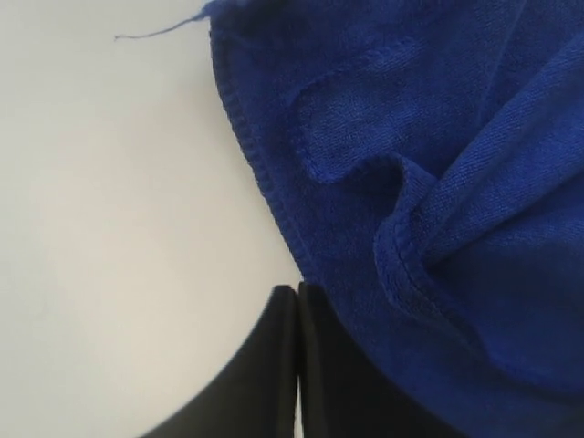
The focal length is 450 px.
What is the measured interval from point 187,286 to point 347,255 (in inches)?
2.87

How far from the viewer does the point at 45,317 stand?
0.623 feet

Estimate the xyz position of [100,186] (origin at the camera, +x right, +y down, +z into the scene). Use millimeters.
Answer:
(-78, -5, 186)

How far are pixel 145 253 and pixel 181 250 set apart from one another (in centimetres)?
1.5

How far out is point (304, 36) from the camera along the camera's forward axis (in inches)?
6.65

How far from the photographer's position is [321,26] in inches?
6.62

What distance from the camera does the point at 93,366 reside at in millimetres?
195

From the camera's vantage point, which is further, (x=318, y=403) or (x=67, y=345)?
(x=67, y=345)

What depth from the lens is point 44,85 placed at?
179 millimetres

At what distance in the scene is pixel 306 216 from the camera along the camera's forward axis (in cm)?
17.1

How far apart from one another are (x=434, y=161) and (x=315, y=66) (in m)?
0.058

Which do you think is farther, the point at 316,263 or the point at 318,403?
the point at 316,263

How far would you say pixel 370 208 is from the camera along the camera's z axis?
173 mm

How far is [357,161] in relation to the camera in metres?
0.170

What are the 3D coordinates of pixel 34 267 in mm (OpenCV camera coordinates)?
(-106, 29, 187)

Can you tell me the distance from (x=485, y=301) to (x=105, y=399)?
0.535 ft

